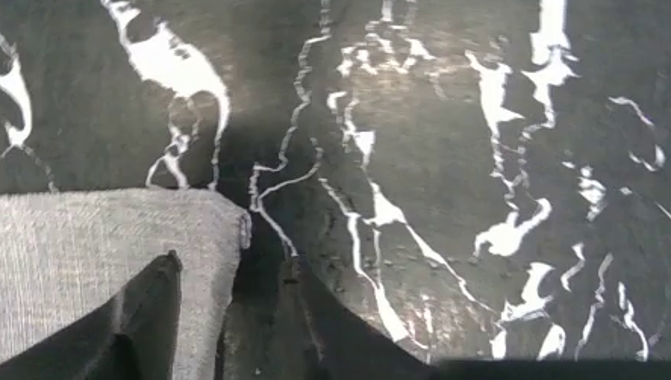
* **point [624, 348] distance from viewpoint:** 0.199 metres
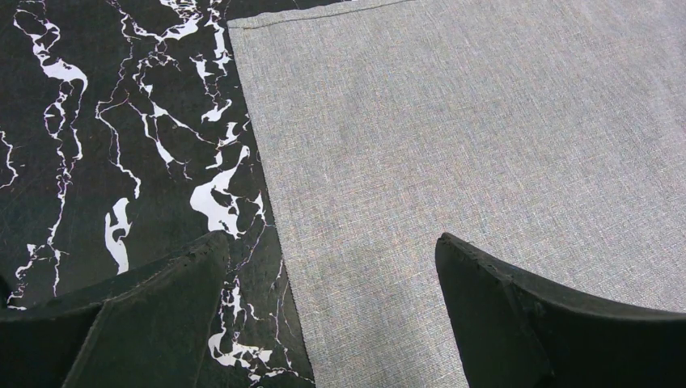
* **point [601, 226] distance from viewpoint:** 0.216 metres
